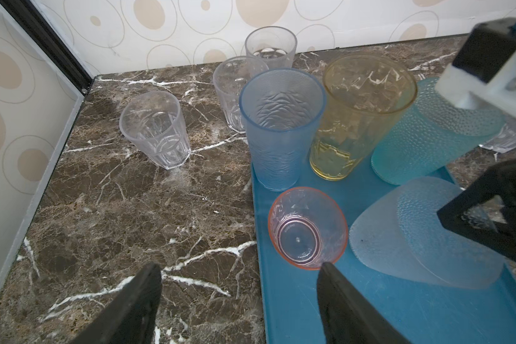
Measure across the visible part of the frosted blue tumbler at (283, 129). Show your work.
Actual size ≈ 7.1 cm
Edge pixels: (242, 115), (312, 139)
Size in the image = √((312 - 242)² + (139 - 115)²) = 74 px
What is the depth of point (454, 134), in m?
0.194
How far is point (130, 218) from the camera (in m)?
0.311
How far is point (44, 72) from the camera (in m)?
0.435
